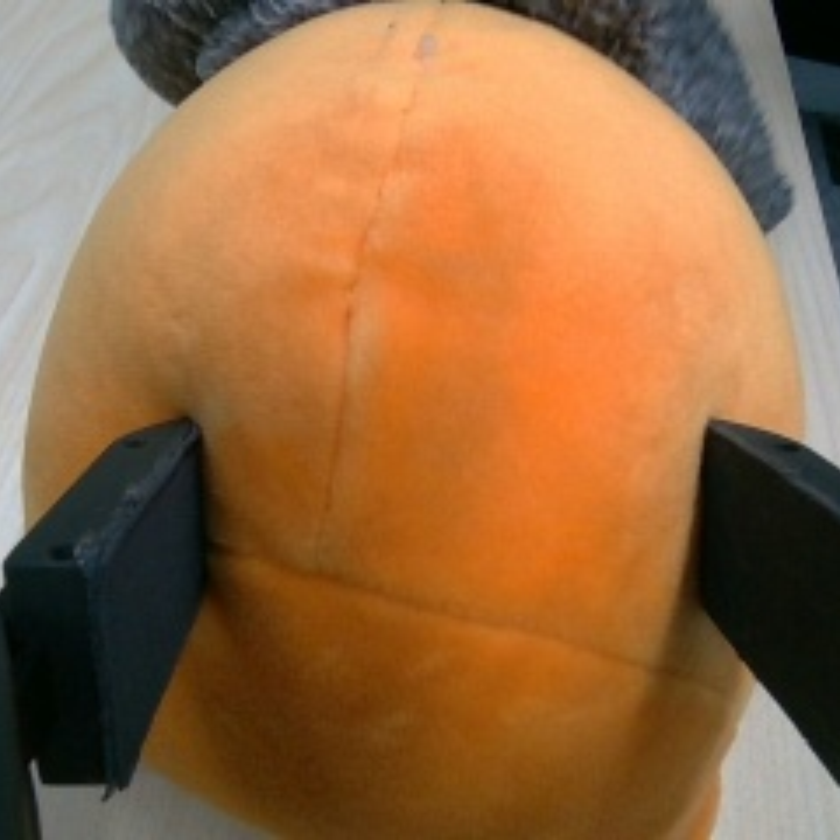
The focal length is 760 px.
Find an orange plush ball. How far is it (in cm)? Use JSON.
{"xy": [411, 404], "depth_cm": 7.8}
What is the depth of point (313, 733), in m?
0.086
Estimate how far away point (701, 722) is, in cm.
8.9
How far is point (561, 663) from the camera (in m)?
0.081
